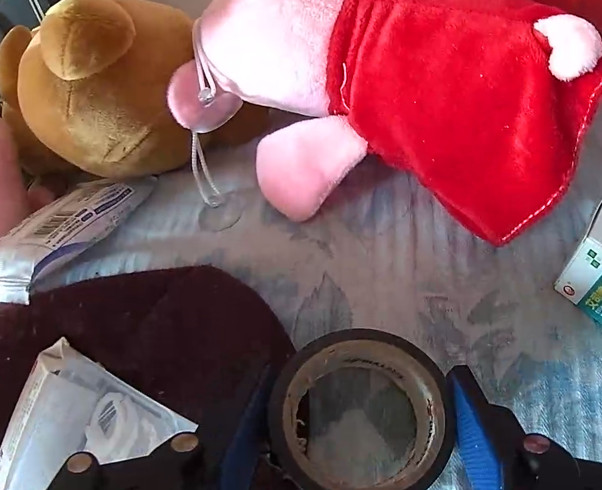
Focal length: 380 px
**Question:** Report the point-to-point distance between the surface at (x=39, y=338) and the brown bear near (x=97, y=89). (Unit: m)
Don't guess: give "null" if it isn't shown.
**Answer:** approx. 0.099m

**Question:** What depth does the camera see the surface at (x=360, y=167) at? (Unit: m)
**Answer:** approx. 0.181m

**Question:** Give the depth of the black tape roll relative to the camera. (Unit: m)
Don't guess: give "null" if it isn't shown.
**Answer:** approx. 0.117m

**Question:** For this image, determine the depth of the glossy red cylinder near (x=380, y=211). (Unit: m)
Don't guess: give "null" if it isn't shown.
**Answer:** null

**Question:** Is a red dress in the frame? Write 1 for yes and 0 for no.
**Answer:** 1

**Question:** Need depth of the maroon cloth near (x=146, y=332) from the camera. (Unit: m)
Don't guess: give "null" if it isn't shown.
**Answer:** approx. 0.125m

**Question:** Say the depth of the surface at (x=309, y=251). (Unit: m)
**Answer:** approx. 0.160m

